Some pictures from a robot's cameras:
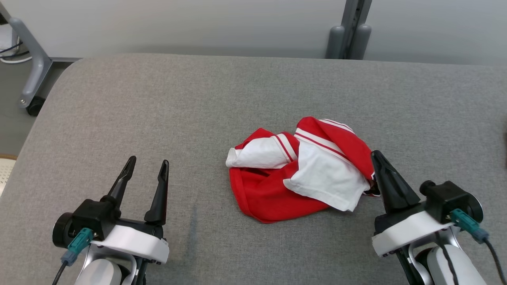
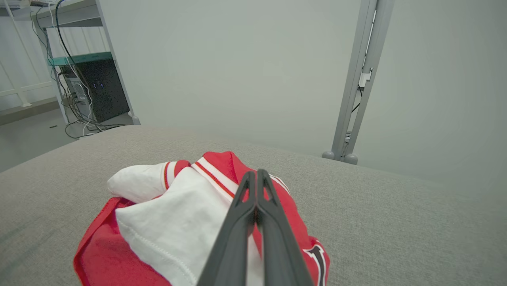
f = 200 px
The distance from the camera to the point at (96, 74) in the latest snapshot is 59.9 in.
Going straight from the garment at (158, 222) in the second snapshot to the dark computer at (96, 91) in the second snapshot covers 75.4 in.
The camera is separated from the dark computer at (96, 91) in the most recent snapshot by 60.4 in.
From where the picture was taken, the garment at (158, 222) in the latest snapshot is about 5.7 in away.
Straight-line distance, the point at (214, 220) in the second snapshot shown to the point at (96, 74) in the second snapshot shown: 77.4 in.
